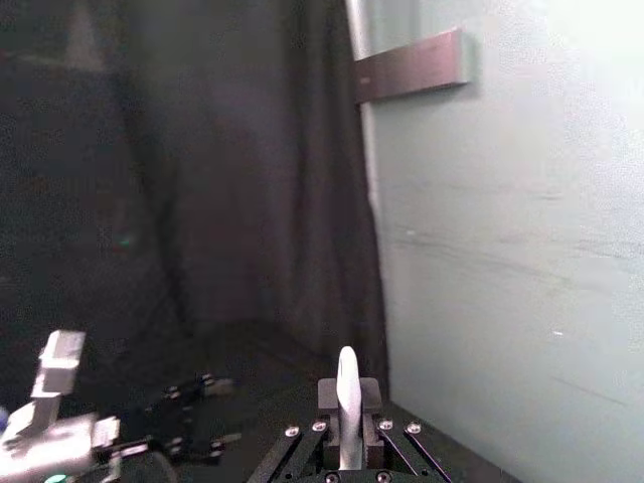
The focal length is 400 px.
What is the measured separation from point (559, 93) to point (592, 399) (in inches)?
20.23

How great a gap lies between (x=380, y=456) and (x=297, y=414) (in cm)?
53.5

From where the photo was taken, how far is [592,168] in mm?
591

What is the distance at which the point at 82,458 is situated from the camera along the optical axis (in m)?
0.40

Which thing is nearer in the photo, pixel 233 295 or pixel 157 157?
pixel 157 157

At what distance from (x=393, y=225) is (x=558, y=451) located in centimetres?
55.4

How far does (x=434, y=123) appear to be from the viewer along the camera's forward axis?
2.591ft

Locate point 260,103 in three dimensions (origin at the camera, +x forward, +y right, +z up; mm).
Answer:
(864, -134, 304)

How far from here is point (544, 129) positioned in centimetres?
62.9

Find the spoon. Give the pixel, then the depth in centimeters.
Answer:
[347,403], 14.3 centimeters

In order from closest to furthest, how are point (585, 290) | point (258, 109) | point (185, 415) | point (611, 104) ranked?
1. point (185, 415)
2. point (611, 104)
3. point (585, 290)
4. point (258, 109)

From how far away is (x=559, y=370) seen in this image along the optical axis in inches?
27.77

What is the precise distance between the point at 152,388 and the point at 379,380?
0.58m

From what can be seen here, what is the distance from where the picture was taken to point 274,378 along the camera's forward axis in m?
0.72

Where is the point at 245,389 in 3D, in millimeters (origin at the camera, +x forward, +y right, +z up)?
(701, -135, -262)

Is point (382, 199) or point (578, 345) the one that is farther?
point (382, 199)

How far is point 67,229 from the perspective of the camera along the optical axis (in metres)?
0.76

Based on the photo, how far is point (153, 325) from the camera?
0.89 m
